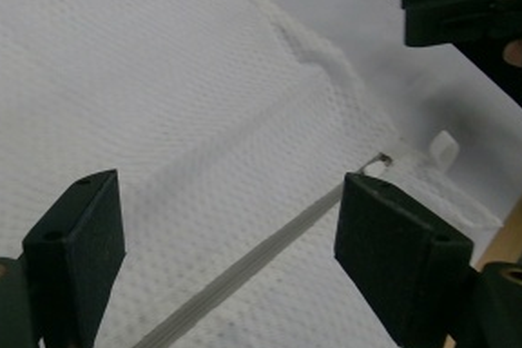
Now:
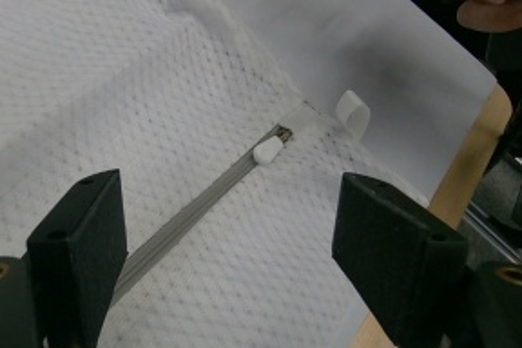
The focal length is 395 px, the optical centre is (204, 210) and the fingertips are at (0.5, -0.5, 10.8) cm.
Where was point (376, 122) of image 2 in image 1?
[460, 159]
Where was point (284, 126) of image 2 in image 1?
[386, 154]
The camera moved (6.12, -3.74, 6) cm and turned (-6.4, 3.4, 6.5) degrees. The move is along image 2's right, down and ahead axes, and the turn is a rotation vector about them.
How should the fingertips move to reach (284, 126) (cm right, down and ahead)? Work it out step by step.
Match in image 1: (386, 154)
Lens distortion: small
With the camera's turn undone = (386, 154) rotated by (6.4, -3.4, -6.5) degrees = (353, 91)
Parallax in x = 353 - 284 = 69 px
Pixels from centre = 353 - 204 = 149 px
Depth = (focal length * move right - pixels from centre * move ahead) / parallax = (395 * 6.12 - 149 * 6) / 69 = (2417.4 - 894) / 69 = 1523.4 / 69 = 22.1 cm
Right of the camera = (x - centre x) * depth / focal length = (284 - 204) * 22.1 / 395 = 4.5 cm
Down from the camera = (y - centre y) * depth / focal length = (126 - 210) * 22.1 / 395 = -4.7 cm
From the fingertips = (right, down, depth) - fingertips = (4.5, -4.7, 22.1) - (0.5, -0.5, 10.8) = (4.0, -4.2, 11.3) cm
Is that point where the fingertips would close? no
